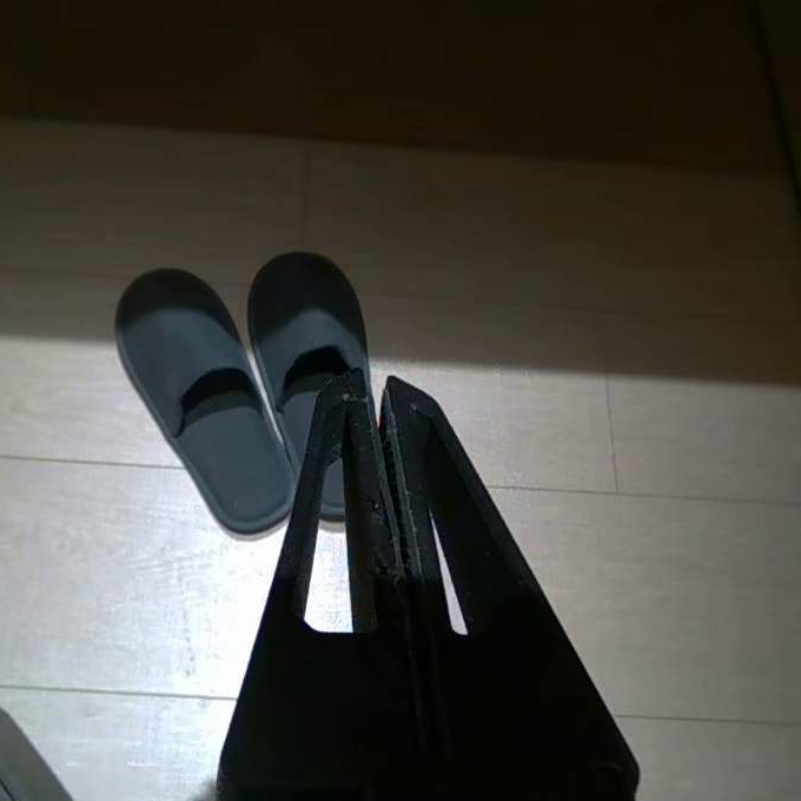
23 cm: is the slipper at x=174, y=325 wider than that? Return a boolean.
false

How long is the slipper at x=174, y=325 please? Answer in a sentence.
It's 27.0 cm long.

